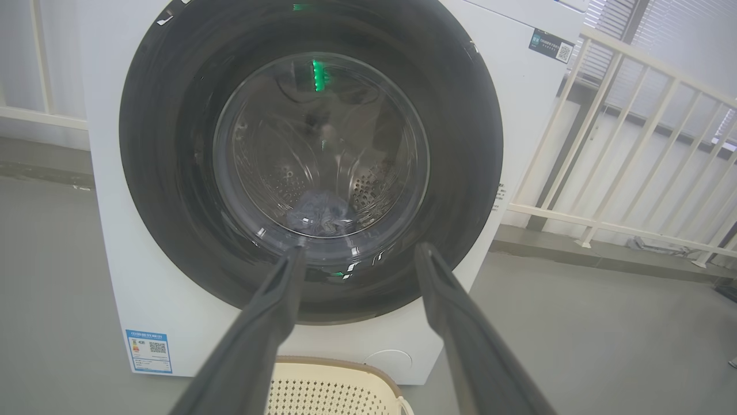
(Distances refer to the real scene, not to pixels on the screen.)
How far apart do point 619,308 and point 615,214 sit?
75.2cm

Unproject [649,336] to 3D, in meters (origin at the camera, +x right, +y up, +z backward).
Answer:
(1.106, -0.451, -1.060)

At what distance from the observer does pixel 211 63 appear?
0.304 meters

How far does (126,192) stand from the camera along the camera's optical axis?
36.5cm

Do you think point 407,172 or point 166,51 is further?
point 407,172

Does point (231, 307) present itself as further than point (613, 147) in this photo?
No

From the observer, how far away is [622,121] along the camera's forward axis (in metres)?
1.425

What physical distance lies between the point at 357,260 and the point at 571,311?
1.095m

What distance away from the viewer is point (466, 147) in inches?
14.69

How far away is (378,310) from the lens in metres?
0.459

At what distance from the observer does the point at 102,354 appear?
0.544 metres

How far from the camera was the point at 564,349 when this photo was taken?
0.892m

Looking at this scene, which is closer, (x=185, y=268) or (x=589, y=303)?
(x=185, y=268)

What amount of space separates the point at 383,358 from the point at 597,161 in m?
1.691

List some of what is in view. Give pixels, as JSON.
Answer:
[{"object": "clothes", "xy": [319, 215]}]

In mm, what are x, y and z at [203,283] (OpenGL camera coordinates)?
(-243, -89, -405)

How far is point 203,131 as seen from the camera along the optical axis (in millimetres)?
353

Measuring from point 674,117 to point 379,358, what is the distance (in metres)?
2.037
